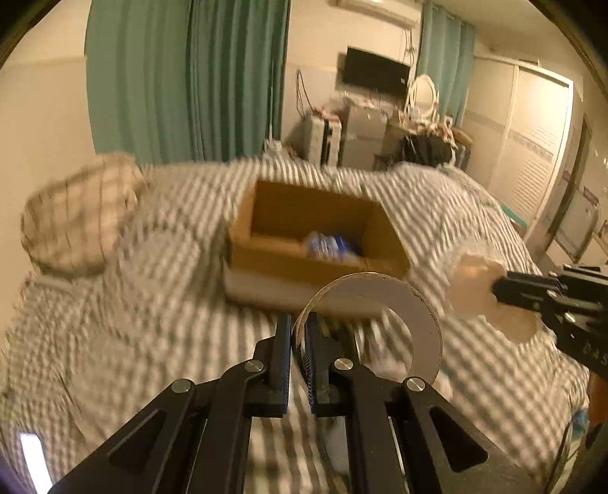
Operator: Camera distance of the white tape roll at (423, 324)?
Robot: 12.0 cm
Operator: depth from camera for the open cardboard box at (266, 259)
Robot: 24.5 cm
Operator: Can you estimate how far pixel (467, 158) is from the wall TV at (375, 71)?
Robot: 145.1 cm
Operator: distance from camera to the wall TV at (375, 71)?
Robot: 183.4 cm
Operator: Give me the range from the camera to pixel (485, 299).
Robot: 13.0 cm
